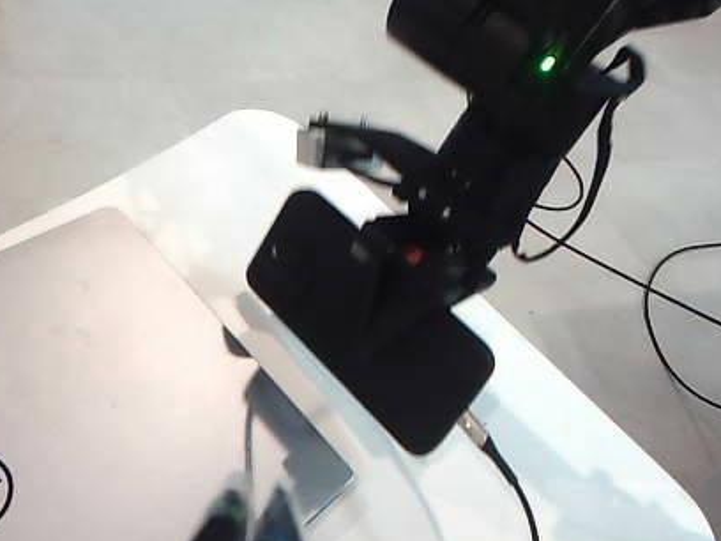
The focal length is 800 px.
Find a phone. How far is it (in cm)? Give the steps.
Pixel: (432, 382)
Edge pixels: (273, 224), (461, 413)
Span in the image = sqrt((461 - 273)**2 + (413 - 224)**2) = 267 px
Real span ~ 15.7 cm
Depth = focal length * real span / span in the image = 800 * 15.7 / 267 = 47.0 cm
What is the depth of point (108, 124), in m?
1.554
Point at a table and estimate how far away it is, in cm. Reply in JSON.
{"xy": [601, 480], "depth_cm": 51.9}
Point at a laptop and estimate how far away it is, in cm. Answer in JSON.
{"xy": [16, 393], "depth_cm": 41.2}
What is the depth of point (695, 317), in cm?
170.5
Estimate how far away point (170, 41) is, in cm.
179.4
